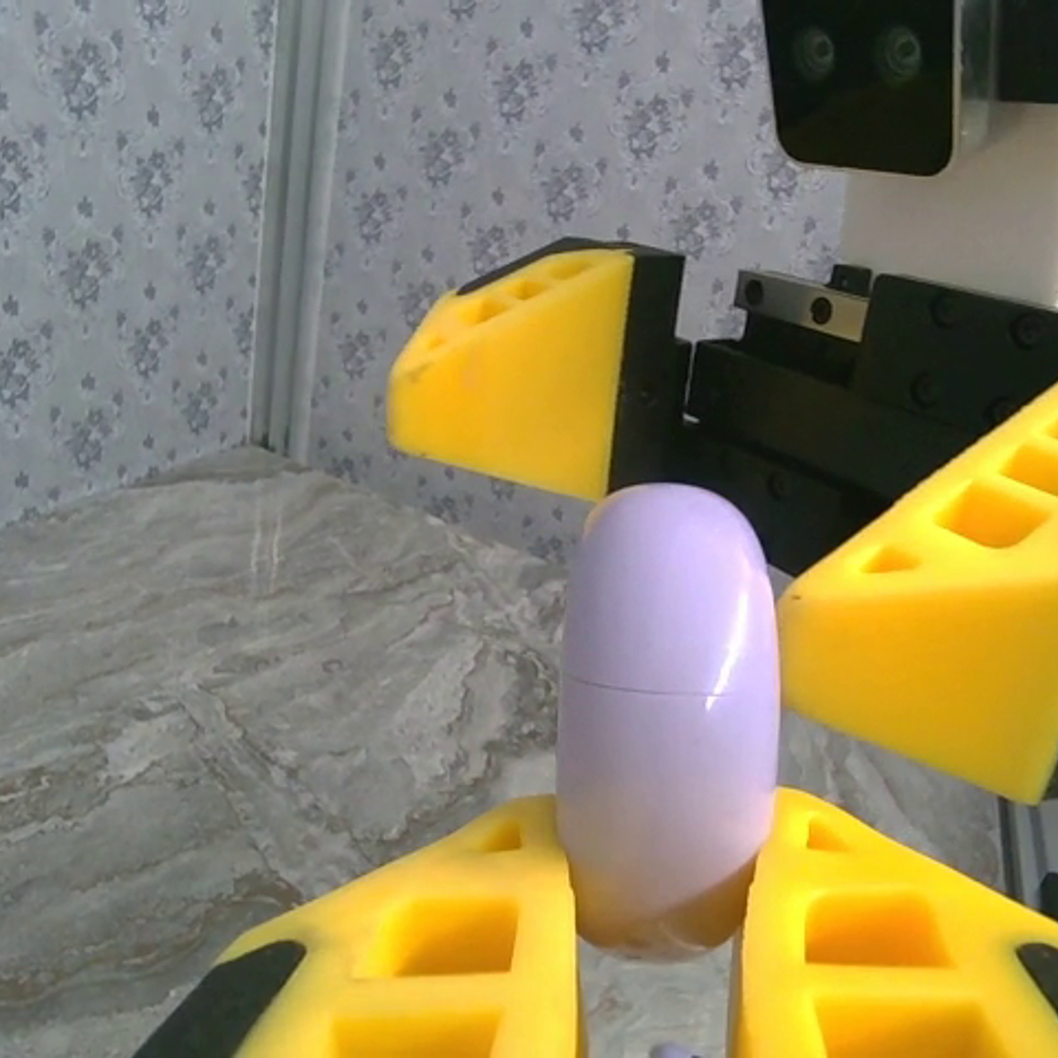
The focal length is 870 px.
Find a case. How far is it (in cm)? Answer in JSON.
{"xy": [668, 708], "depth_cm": 7.2}
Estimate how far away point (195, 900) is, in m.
0.384
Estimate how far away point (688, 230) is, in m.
0.683
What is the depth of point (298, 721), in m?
0.499
